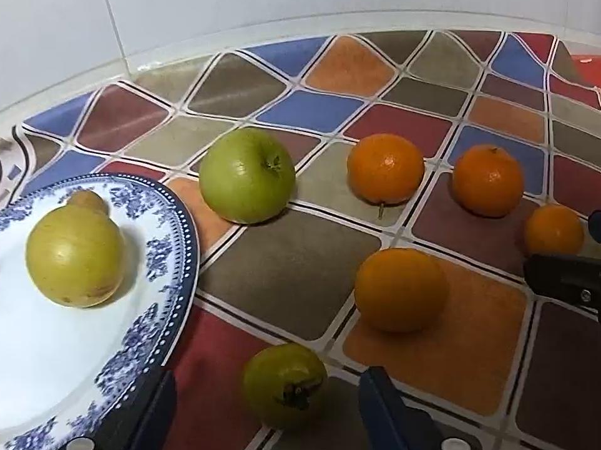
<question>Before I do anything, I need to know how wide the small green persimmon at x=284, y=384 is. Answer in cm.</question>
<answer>Probably around 3 centimetres.</answer>
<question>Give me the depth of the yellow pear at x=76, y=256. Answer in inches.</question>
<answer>Somewhere near 6 inches.</answer>
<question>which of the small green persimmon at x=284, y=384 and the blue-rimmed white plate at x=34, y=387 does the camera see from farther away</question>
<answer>The blue-rimmed white plate, I'd say.</answer>
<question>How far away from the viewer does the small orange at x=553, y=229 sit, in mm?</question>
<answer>Roughly 142 millimetres from the viewpoint.</answer>
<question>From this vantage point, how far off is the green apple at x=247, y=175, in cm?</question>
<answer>I'd say 17 centimetres.</answer>
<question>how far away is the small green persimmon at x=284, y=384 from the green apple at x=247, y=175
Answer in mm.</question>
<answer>Straight line: 101 millimetres.</answer>
